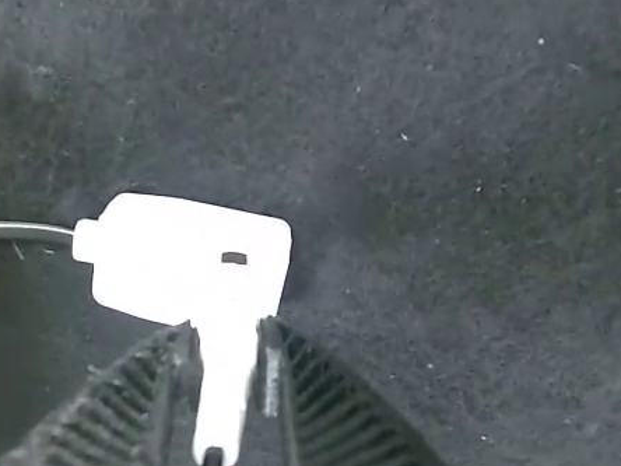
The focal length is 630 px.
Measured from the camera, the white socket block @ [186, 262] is 0.154 m away.
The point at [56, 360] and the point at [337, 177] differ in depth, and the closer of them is the point at [337, 177].
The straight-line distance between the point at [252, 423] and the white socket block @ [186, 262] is 0.074 m.
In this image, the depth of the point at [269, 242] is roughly 0.158 m.
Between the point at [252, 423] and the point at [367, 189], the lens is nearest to the point at [367, 189].
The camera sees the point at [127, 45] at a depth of 0.150 m.
